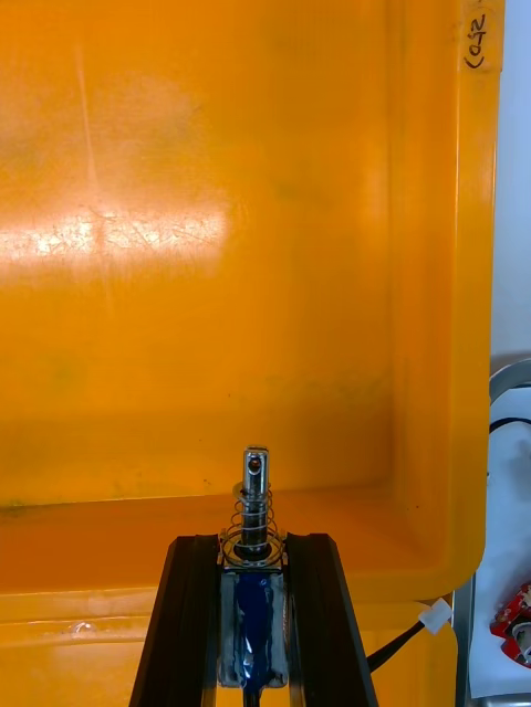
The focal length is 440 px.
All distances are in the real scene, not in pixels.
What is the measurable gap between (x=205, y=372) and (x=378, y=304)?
0.334 ft

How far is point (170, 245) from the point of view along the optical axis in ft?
0.749

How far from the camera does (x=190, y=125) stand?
217 millimetres

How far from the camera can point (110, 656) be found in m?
0.277

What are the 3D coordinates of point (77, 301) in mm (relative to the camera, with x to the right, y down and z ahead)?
(-95, -23, 234)

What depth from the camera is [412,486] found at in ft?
0.737

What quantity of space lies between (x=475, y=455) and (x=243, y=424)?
119 mm

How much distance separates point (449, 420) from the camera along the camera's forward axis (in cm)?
17.7

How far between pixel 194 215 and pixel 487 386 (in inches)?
6.26

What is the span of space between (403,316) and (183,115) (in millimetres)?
151

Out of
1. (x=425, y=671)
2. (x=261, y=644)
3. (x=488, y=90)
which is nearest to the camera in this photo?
(x=261, y=644)

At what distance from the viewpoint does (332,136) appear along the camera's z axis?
218 millimetres

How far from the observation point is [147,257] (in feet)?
0.753

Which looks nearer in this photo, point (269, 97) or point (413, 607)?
point (413, 607)

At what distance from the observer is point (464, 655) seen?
0.272 meters

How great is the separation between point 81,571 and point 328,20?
0.291 m

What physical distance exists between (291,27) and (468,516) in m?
0.240

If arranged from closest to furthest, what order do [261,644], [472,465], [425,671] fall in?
[261,644], [472,465], [425,671]

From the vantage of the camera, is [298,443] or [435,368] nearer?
[435,368]

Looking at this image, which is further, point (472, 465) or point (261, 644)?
point (472, 465)

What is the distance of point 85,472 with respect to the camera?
0.252 m

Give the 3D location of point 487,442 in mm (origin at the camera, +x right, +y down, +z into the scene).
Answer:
(96, 41, 178)

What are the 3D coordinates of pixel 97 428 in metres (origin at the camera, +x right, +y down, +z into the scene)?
(-0.090, 0.049, 0.248)
